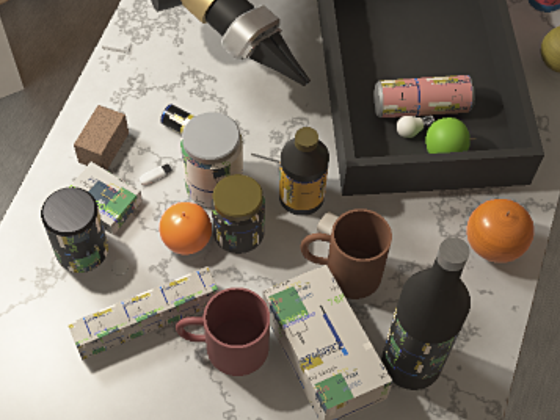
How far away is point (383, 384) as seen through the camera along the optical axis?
3.854 ft

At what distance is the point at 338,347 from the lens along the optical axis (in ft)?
3.928

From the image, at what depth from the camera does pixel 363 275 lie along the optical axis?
1.241 metres

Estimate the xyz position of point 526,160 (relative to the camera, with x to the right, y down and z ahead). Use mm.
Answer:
(325, -65, 1342)

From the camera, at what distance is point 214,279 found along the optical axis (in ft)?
4.299

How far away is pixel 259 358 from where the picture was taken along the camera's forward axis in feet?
3.999

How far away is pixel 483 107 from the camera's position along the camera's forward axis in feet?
4.790

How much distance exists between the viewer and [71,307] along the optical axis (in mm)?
1283

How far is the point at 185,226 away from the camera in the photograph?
4.193 ft

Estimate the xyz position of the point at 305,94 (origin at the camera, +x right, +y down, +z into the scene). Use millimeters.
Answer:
(36, -171, 1470)

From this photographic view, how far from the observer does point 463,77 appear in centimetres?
142.3

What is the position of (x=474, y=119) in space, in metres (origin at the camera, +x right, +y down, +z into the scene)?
(0.278, -0.129, 1.448)
